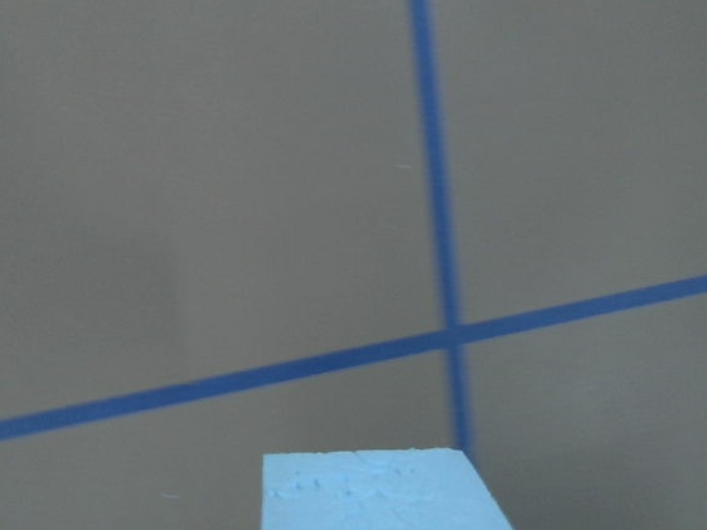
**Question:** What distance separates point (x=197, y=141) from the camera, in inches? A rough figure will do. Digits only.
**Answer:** 11

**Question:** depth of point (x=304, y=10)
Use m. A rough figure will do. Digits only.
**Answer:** 0.27

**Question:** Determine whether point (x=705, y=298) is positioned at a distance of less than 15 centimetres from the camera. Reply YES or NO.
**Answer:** NO.

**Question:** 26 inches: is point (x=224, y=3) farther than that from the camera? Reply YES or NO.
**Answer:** NO.

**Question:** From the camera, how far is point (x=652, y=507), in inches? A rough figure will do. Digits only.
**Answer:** 13

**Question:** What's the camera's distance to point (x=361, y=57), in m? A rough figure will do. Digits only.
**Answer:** 0.28

